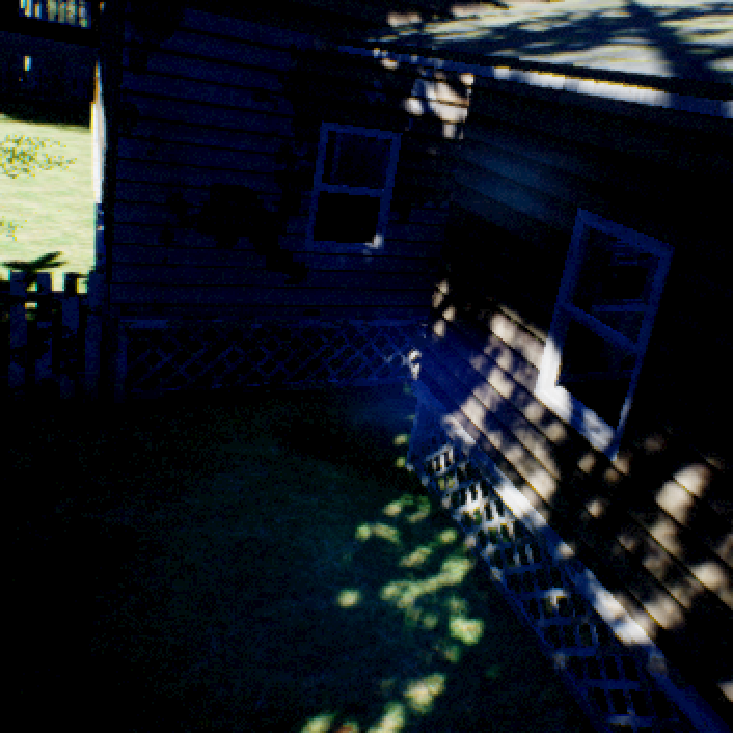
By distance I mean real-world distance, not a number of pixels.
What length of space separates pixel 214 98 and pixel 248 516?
435 centimetres

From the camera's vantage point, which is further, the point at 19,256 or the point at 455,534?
the point at 19,256

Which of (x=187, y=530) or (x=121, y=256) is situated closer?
(x=187, y=530)

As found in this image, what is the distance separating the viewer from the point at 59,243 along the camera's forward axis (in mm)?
13444

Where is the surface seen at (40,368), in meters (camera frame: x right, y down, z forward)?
(-3.46, -0.06, 8.04)

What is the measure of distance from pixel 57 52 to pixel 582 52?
36.6 meters

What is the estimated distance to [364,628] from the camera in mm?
5799

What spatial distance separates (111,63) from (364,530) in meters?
8.09

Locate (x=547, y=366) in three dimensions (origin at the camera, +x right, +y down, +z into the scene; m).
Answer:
(1.49, -0.01, 5.33)

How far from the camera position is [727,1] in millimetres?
4592

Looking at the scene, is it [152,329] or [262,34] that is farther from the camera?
[152,329]

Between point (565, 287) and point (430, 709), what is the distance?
3.23 meters

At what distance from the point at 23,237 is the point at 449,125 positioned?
9054 millimetres

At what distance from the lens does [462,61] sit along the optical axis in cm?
398

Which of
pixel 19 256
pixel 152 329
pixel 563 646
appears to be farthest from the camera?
pixel 19 256

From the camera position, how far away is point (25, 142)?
70.1 feet

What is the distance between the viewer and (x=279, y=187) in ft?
26.0

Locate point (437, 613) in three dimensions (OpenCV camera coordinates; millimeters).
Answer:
(647, 2058, 5993)

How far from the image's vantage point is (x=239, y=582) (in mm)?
6138

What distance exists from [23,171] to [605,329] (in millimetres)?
17779

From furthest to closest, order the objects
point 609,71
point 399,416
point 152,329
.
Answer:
point 399,416, point 152,329, point 609,71

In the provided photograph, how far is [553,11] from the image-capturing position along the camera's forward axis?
5.67 metres

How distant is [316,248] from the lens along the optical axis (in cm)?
841
